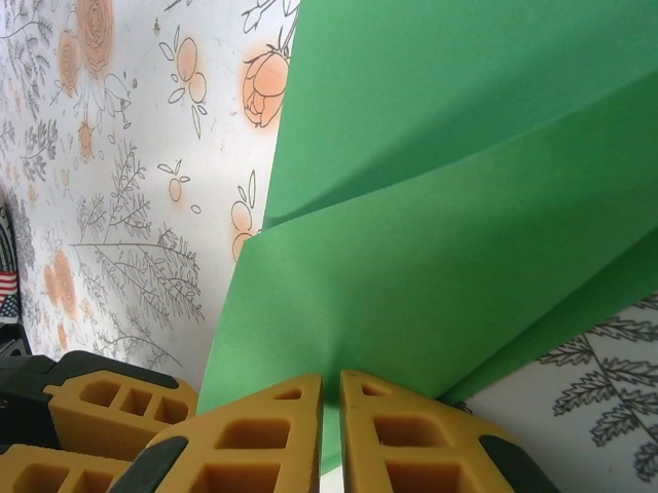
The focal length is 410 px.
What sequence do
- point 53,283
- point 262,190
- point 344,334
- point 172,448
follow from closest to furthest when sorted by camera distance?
point 172,448 < point 344,334 < point 262,190 < point 53,283

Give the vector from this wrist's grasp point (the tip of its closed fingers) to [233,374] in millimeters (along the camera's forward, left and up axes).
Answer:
(15, 26, 0)

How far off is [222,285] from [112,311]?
114mm

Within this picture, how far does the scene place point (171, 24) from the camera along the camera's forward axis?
0.124 m

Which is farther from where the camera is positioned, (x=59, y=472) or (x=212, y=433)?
(x=59, y=472)

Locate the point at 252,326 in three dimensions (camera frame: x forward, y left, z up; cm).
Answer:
(10.2, 2.0, -2.0)

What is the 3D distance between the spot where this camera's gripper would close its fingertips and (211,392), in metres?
0.041

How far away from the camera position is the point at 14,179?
323mm

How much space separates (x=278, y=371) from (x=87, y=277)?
0.584ft

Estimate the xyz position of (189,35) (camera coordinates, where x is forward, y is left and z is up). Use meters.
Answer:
(0.119, 0.042, 0.062)

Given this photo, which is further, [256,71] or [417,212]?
[256,71]

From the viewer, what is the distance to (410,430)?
0.073 m

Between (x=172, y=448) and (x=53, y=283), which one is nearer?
(x=172, y=448)

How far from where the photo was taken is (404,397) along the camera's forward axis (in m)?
0.077

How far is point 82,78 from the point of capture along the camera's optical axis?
185 mm

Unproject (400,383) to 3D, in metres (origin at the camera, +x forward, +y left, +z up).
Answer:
(0.082, -0.014, -0.028)

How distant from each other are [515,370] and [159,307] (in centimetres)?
14.0

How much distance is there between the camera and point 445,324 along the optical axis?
0.071 meters

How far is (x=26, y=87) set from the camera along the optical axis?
256 millimetres

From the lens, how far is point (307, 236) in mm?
86

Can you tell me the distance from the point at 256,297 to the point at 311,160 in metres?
0.036

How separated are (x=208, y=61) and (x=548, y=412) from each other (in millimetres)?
117

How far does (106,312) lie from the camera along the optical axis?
0.215m

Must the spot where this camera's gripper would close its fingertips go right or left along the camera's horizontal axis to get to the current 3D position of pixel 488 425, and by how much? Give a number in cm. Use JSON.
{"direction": "right", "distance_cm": 2.6}

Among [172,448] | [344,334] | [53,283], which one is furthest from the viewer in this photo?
[53,283]

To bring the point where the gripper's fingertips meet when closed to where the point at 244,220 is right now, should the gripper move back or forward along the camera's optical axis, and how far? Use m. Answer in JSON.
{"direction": "forward", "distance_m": 0.021}

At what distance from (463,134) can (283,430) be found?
0.060 meters
